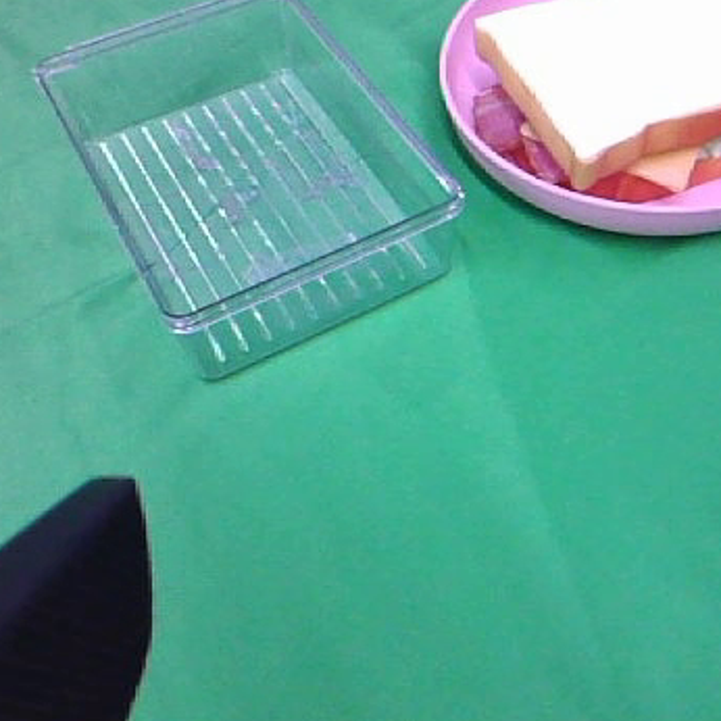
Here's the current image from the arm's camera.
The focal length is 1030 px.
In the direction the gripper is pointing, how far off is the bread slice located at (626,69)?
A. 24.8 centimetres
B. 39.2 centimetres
B
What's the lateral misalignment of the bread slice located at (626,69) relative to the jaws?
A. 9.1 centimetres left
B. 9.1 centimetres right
B
